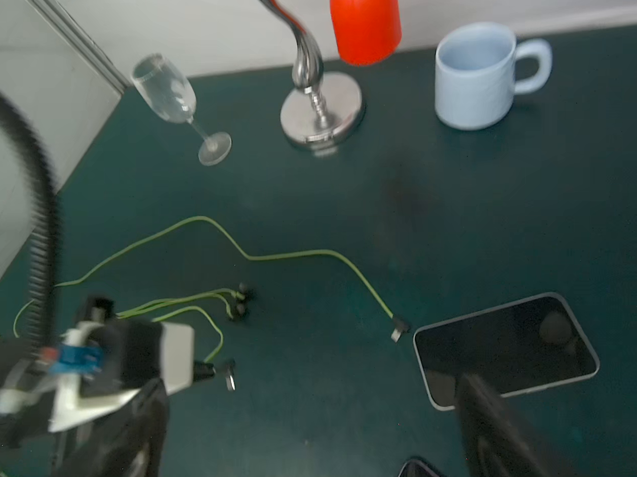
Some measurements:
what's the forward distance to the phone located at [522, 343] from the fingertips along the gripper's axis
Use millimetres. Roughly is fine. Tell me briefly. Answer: The phone located at [522, 343] is 171 mm ahead.
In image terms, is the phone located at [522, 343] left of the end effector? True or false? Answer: False
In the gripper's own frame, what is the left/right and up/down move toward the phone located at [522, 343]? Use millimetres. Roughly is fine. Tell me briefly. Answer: Go 200 mm to the right and 163 mm down.
